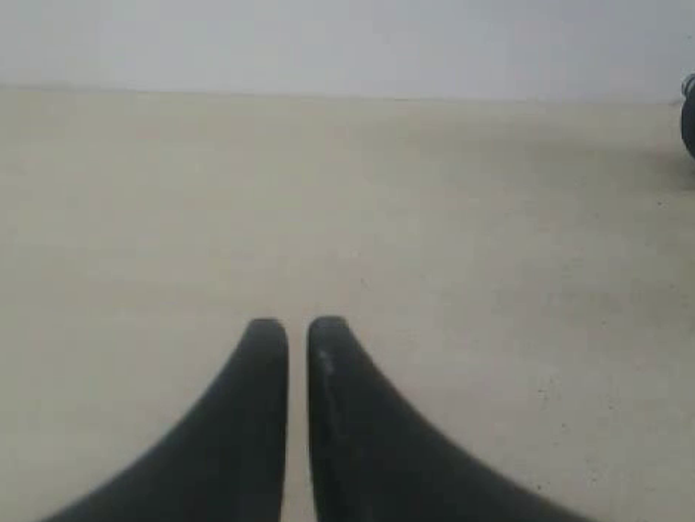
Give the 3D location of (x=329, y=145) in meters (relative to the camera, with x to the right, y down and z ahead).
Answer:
(-0.014, -0.091, 0.568)

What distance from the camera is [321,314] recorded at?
15.90 inches

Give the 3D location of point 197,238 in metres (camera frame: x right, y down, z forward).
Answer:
(-0.095, -0.014, 0.456)

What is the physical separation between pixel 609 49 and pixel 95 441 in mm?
535

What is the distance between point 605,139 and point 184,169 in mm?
341

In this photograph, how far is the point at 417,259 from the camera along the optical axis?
45.0 cm

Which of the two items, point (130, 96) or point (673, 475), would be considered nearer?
point (673, 475)

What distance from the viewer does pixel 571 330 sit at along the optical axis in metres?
0.402

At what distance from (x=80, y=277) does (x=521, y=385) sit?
249 millimetres

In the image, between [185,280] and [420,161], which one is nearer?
[185,280]

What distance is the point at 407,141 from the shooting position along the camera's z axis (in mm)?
583

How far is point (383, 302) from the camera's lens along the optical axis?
416 millimetres

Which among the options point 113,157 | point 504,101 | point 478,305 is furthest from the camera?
point 504,101

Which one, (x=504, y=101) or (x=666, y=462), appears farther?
(x=504, y=101)

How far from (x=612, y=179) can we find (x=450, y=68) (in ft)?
0.587

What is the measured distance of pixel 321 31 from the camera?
2.027ft

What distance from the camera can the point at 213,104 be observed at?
2.039 ft

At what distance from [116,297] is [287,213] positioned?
0.132m

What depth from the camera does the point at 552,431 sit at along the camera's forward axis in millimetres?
348

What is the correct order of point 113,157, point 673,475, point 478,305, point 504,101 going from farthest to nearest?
point 504,101 → point 113,157 → point 478,305 → point 673,475

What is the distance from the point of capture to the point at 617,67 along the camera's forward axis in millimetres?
653

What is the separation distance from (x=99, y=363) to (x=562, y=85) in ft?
1.578

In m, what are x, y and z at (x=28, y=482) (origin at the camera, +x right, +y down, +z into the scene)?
(-0.133, 0.092, 0.306)
